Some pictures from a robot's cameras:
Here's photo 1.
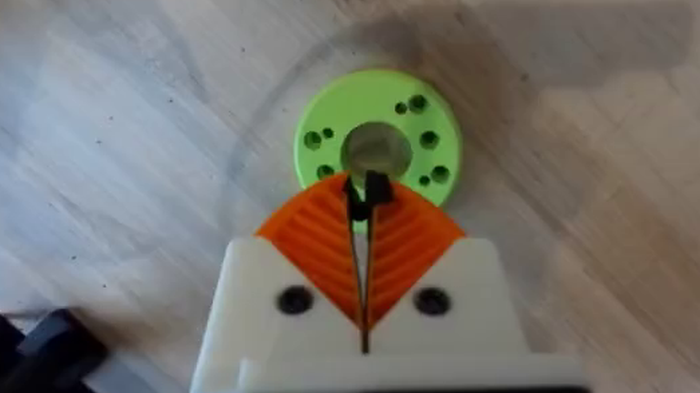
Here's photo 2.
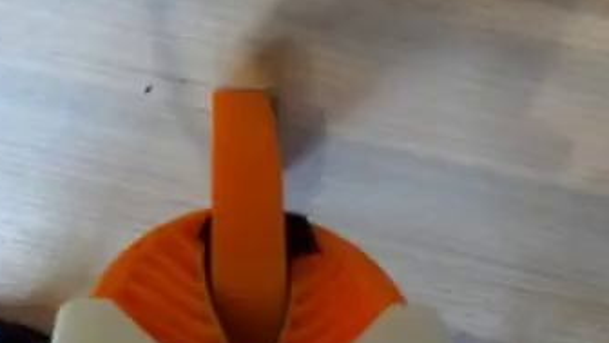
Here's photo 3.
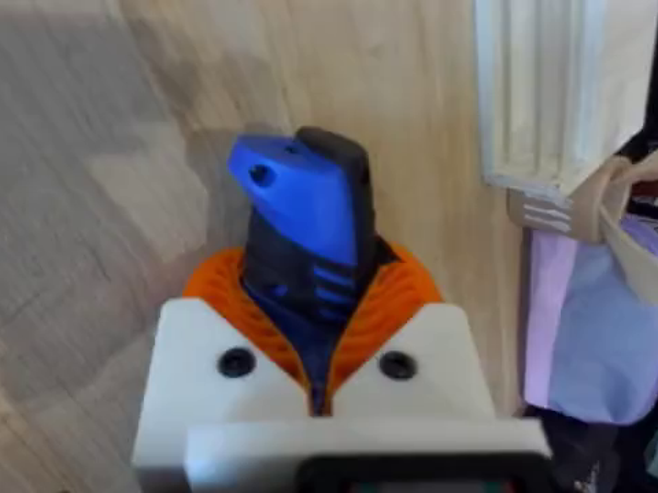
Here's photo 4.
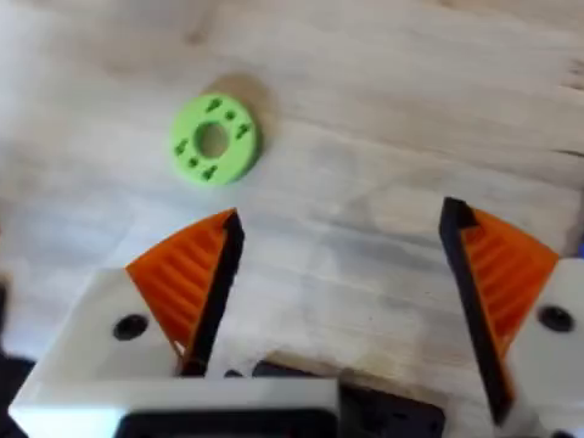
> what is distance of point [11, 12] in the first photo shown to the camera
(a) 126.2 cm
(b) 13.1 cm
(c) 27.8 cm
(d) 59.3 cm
(c)
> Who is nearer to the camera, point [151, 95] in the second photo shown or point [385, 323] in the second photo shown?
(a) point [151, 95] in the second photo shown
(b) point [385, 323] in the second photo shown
(b)
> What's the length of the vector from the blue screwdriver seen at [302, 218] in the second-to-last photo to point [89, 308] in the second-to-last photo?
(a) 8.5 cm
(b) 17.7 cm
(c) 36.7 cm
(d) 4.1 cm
(a)
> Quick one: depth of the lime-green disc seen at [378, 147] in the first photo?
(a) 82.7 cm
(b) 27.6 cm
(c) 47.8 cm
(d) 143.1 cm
(b)
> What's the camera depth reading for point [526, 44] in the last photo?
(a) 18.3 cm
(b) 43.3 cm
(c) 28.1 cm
(b)
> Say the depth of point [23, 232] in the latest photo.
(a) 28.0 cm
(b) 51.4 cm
(b)
